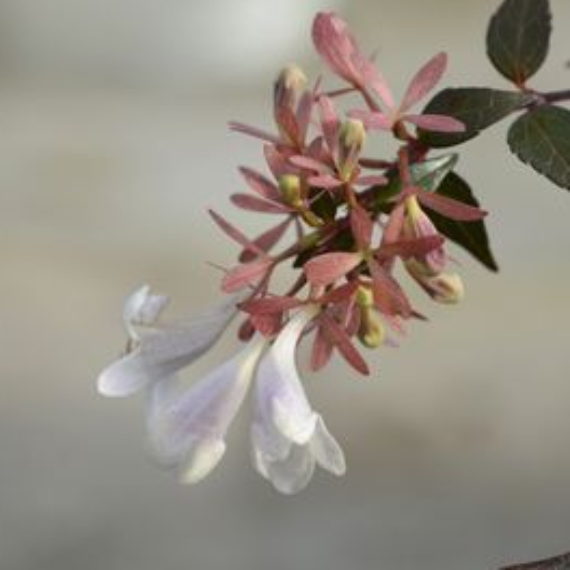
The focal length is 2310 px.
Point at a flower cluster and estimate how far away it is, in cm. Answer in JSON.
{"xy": [318, 260], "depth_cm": 25.6}
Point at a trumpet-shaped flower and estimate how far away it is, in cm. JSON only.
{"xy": [290, 419], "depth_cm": 26.1}
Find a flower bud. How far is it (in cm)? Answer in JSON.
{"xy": [288, 100], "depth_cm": 27.0}
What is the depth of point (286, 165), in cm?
26.6
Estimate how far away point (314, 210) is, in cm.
27.1
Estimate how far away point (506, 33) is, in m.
0.30
